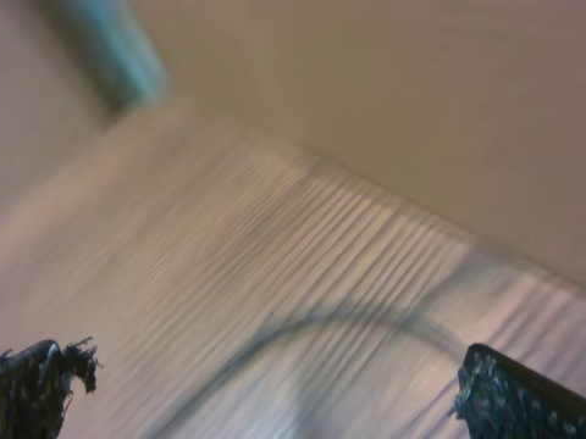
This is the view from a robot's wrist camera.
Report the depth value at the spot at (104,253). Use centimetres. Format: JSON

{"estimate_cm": 30}

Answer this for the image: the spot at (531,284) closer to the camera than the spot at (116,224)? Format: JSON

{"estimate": true}

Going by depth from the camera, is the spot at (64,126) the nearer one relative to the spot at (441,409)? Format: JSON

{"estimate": false}

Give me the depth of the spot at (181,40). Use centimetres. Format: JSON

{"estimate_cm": 33}

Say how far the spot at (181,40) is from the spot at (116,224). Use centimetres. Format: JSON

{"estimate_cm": 17}

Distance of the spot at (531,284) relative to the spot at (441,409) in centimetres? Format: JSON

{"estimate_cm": 8}

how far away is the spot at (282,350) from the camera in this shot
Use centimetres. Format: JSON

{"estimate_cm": 22}

